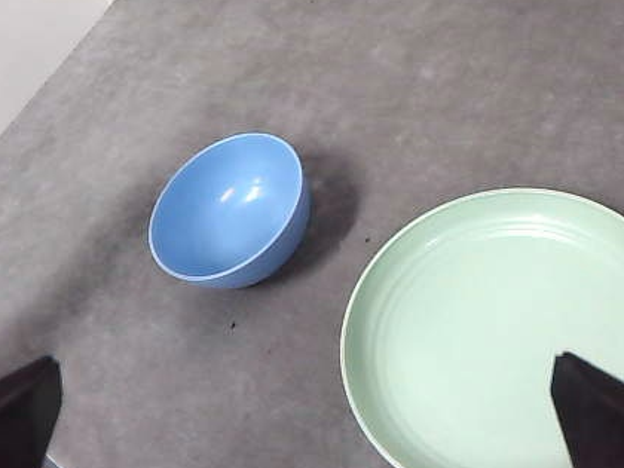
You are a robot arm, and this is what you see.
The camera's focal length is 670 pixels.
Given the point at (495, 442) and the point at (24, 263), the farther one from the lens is the point at (24, 263).
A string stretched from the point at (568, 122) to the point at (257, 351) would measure 27.7 centimeters.
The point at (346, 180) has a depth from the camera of 54.1 centimeters.
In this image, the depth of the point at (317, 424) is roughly 43.8 centimeters.
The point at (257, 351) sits 48.8 centimeters from the camera.
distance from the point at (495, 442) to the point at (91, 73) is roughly 64.2 centimeters
